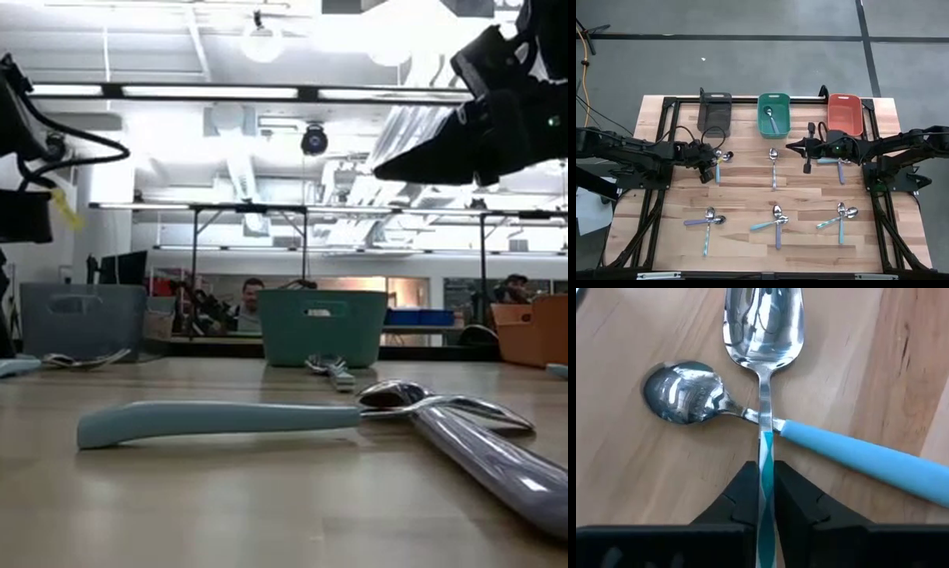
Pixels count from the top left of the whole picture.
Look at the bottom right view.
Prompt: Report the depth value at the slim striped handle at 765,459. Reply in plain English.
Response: Looks like 97 mm.

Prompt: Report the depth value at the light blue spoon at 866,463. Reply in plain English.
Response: Looks like 102 mm.

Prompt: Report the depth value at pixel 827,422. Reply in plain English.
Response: Looks like 111 mm.

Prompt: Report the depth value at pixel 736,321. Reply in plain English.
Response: Looks like 110 mm.

